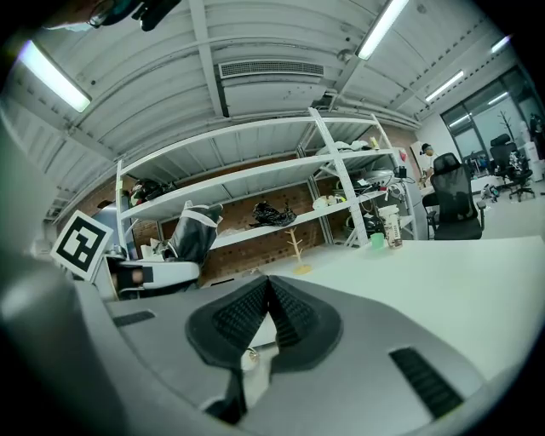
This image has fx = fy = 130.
The distance from the camera to the surface at (x=339, y=123) is 117.4cm.
In camera coordinates, the umbrella located at (x=192, y=234) has a depth of 18.2cm.
The surface at (x=259, y=137) sits 115.8cm from the camera.
